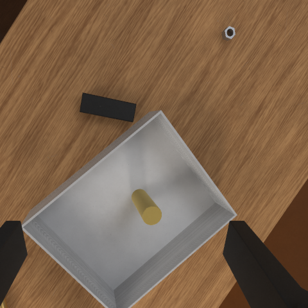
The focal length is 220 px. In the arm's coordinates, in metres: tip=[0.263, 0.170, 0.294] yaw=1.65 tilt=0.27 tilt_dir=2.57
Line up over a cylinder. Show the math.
Cylinder: pixel (146, 207)
Going straight down, the gripper lands at: (101, 163)
Error right in the image ~ 0.052 m
Error up in the image ~ -0.044 m
Image right, in the arm's axes = (cos(yaw), sin(yaw)) = (cos(1.65), sin(1.65)) = (-0.079, 0.997)
Image up, in the arm's axes = (-sin(yaw), cos(yaw)) = (-0.997, -0.079)
Move = error right * image right + error up * image up = 0.052 * (-0.079, 0.997) + (-0.044) * (-0.997, -0.079) = (0.040, 0.055) m
New position = tip + move = (0.263, 0.170) + (0.040, 0.055) = (0.303, 0.225) m
Distance to move = sqrt(0.040**2 + 0.055**2) = 0.068 m
Lined up to begin with (within 0.02 m)? 0.068 >= 0.02, so no
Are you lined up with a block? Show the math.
Block: pixel (107, 107)
Going straight down, the gripper lands at: (101, 163)
Error right in the image ~ 0.009 m
Error up in the image ~ 0.082 m
Image right, in the arm's axes = (cos(yaw), sin(yaw)) = (cos(1.65), sin(1.65)) = (-0.079, 0.997)
Image up, in the arm's axes = (-sin(yaw), cos(yaw)) = (-0.997, -0.079)
Move = error right * image right + error up * image up = 0.009 * (-0.079, 0.997) + 0.082 * (-0.997, -0.079) = (-0.082, 0.002) m
New position = tip + move = (0.263, 0.170) + (-0.082, 0.002) = (0.181, 0.172) m
Distance to move = sqrt((-0.082)**2 + 0.002**2) = 0.082 m
Lined up (within 0.02 m)? 0.082 >= 0.02, so no
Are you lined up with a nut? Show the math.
Nut: pixel (231, 32)
Going straight down, the gripper lands at: (101, 163)
Error right in the image ~ 0.198 m
Error up in the image ~ 0.196 m
Image right, in the arm's axes = (cos(yaw), sin(yaw)) = (cos(1.65), sin(1.65)) = (-0.079, 0.997)
Image up, in the arm's axes = (-sin(yaw), cos(yaw)) = (-0.997, -0.079)
Move = error right * image right + error up * image up = 0.198 * (-0.079, 0.997) + 0.196 * (-0.997, -0.079) = (-0.211, 0.182) m
New position = tip + move = (0.263, 0.170) + (-0.211, 0.182) = (0.052, 0.352) m
Distance to move = sqrt((-0.211)**2 + 0.182**2) = 0.279 m
Lined up (within 0.02 m)? 0.279 >= 0.02, so no
